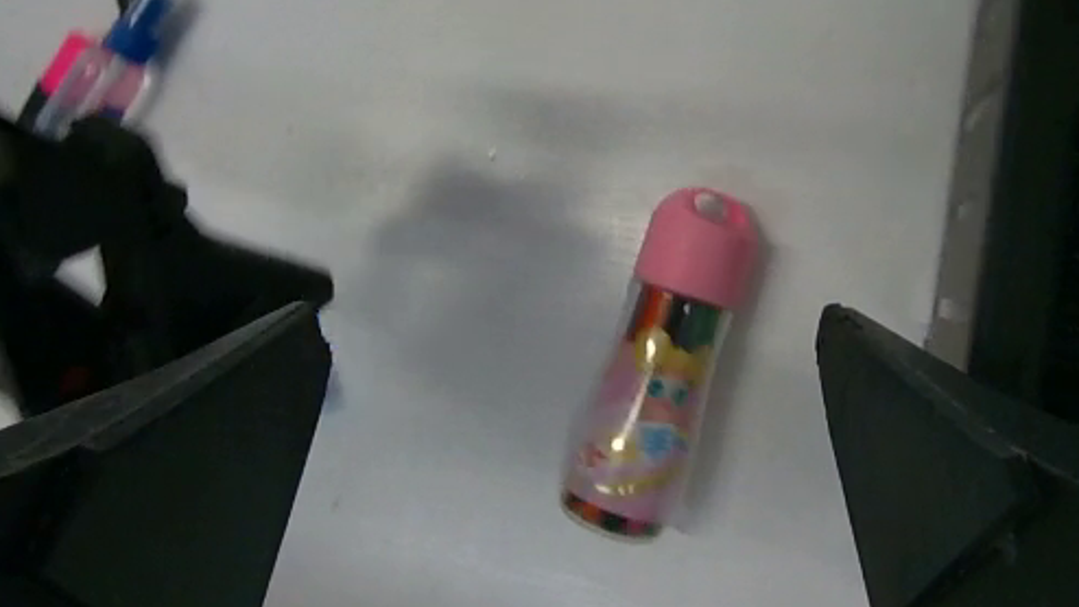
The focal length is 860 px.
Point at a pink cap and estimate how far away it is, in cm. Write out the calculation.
Location: (697, 254)
Opposite edges: (650, 227), (751, 261)
Size in the image = √((751 - 650)² + (261 - 227)²) = 107 px
Real size ≈ 4.0 cm
Distance = focal length · real size / size in the image = 860 · 4.0 / 107 = 32.1 cm
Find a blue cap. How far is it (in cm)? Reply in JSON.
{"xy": [134, 38], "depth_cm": 42.2}
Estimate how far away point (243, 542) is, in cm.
11.7
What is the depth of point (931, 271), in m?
0.329
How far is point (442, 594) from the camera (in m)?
0.376
